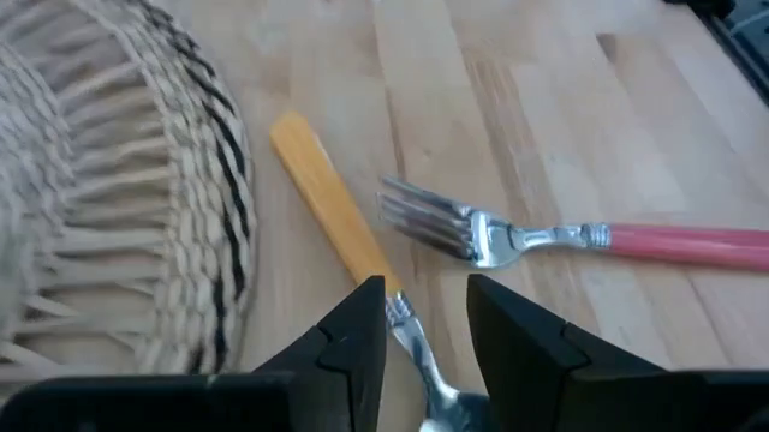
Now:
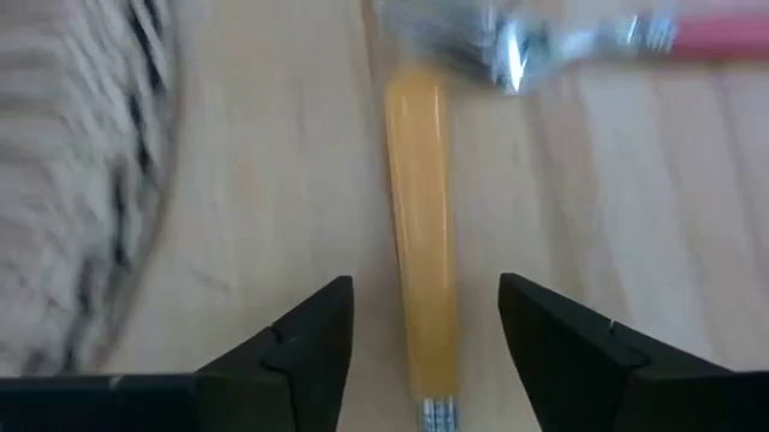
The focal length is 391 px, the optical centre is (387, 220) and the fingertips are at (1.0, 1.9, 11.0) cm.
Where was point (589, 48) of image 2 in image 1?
[546, 237]
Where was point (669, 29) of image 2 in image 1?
[608, 232]
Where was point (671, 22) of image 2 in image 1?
[607, 227]
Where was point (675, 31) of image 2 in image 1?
[613, 234]
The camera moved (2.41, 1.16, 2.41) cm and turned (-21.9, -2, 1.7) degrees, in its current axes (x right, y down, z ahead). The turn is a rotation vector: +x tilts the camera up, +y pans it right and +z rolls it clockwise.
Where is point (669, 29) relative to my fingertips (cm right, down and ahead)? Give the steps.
Match in image 1: (608, 232)
Lens distortion: too large to triangulate
Depth by eye ≈ 12.5 cm
Right of the camera ≈ 9.2 cm
Down from the camera ≈ -6.2 cm
From the fingertips = (right, down, depth) - fingertips = (9.2, -6.2, 12.5) - (1.0, 1.9, 11.0) = (8.2, -8.1, 1.5) cm
Between the fingers? no
